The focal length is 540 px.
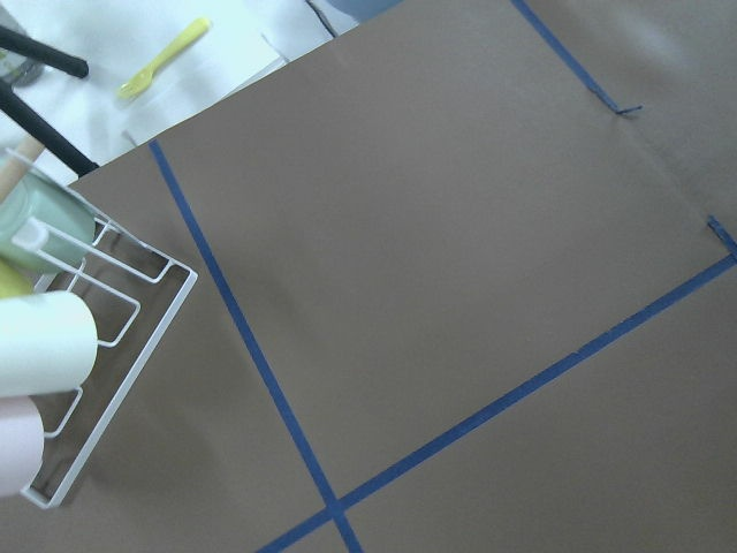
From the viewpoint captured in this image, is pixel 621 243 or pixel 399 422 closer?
pixel 399 422

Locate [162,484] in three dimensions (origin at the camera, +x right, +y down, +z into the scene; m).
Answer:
(-0.169, 0.168, 0.439)

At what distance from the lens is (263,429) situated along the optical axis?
0.444 metres

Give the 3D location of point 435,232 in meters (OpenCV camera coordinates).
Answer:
(0.060, -0.043, 0.483)

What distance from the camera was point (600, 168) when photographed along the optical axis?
488mm

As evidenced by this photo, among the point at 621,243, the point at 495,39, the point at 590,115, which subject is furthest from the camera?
the point at 495,39

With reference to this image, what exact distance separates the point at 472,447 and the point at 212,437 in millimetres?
214

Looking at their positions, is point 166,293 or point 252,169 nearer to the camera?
point 166,293

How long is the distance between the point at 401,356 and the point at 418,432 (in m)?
0.063

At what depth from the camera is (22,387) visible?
357mm

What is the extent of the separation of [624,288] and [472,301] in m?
0.127

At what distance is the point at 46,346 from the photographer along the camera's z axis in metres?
0.365

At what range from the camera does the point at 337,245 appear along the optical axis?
0.487 metres

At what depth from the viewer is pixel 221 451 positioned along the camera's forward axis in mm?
442

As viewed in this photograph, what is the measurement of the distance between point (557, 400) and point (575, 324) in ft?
0.214

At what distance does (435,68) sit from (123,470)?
0.467 meters

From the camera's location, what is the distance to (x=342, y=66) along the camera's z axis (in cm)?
54.7

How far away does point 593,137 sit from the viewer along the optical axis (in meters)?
0.499

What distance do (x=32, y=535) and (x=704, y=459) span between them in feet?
1.762

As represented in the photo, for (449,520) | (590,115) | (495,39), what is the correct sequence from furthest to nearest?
(495,39) > (590,115) > (449,520)

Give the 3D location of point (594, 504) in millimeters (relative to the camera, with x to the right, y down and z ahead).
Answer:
(170, 170, 404)

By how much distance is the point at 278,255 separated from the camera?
1.608ft

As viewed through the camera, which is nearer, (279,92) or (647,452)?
(647,452)
